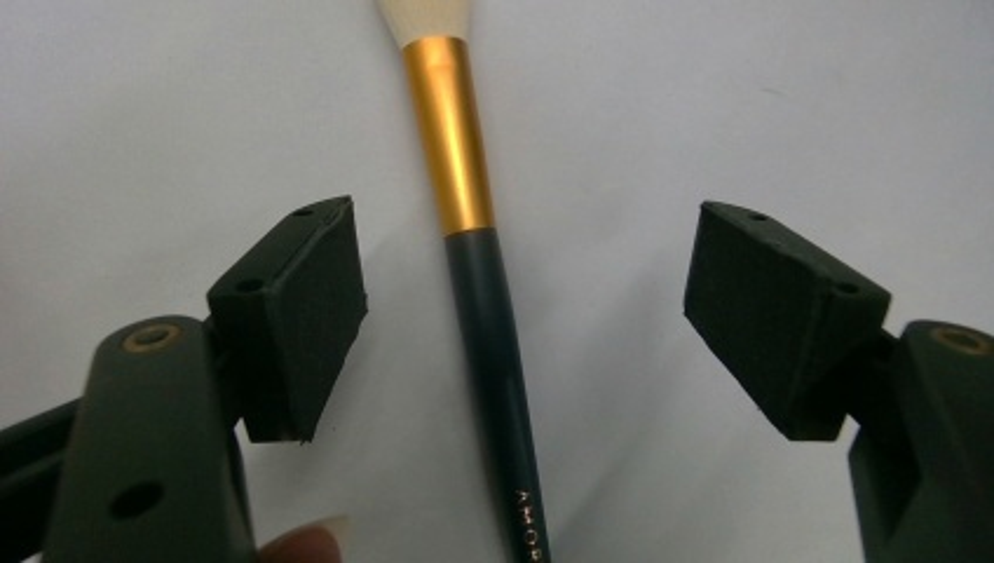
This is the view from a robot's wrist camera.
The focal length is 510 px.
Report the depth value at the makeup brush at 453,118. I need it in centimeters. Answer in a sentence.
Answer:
Relative to the camera, the makeup brush at 453,118 sits at a depth of 11.8 centimeters.
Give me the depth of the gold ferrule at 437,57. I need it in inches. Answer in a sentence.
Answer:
Along the camera's viewing axis, the gold ferrule at 437,57 is 4.6 inches out.
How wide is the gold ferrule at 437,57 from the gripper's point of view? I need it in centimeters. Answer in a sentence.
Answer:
The real-world width of the gold ferrule at 437,57 is close to 1.3 centimeters.
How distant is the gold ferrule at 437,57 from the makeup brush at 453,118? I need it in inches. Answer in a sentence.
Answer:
As the crow flies, the makeup brush at 453,118 to the gold ferrule at 437,57 is 0.6 inches.
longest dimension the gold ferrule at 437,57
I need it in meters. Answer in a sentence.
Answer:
Physically, the gold ferrule at 437,57 is about 0.046 meters in length.
